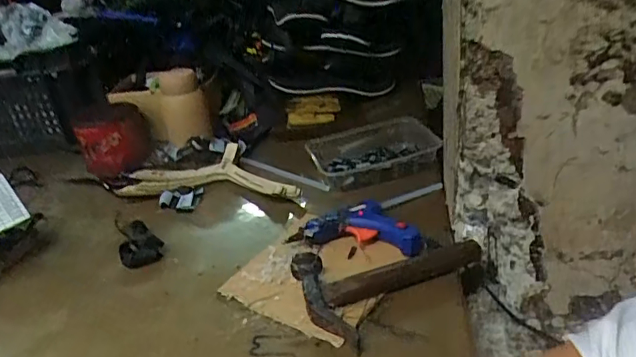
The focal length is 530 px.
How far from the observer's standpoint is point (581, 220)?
47.7cm

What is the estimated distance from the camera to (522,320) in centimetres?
54.6

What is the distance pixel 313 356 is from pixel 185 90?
1.699 feet

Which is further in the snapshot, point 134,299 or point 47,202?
point 47,202

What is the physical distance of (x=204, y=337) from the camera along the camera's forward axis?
50.0 cm

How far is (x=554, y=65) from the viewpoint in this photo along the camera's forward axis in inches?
16.49

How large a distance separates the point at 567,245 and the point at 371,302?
189 millimetres

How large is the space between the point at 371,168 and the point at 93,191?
0.428 meters

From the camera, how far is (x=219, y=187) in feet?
2.522

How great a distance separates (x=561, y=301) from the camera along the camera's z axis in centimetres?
52.0

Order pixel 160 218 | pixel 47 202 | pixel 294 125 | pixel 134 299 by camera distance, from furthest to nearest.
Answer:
pixel 294 125, pixel 47 202, pixel 160 218, pixel 134 299

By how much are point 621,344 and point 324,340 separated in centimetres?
25.3

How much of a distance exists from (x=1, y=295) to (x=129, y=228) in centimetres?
15.5

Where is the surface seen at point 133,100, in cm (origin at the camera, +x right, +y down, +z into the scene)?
(-31.2, -13.2, 89.8)

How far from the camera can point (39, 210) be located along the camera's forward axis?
2.527 feet

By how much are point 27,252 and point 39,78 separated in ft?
1.256

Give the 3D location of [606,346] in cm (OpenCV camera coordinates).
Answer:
(16.5, 9.6, 30.3)

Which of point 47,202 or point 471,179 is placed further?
point 47,202

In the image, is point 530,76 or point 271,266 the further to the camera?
point 271,266

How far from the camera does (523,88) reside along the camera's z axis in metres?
0.432

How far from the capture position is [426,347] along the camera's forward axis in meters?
0.461

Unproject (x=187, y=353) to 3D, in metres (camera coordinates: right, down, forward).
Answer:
(-0.119, 0.159, 0.483)

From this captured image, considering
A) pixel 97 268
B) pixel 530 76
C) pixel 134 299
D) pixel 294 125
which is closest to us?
pixel 530 76
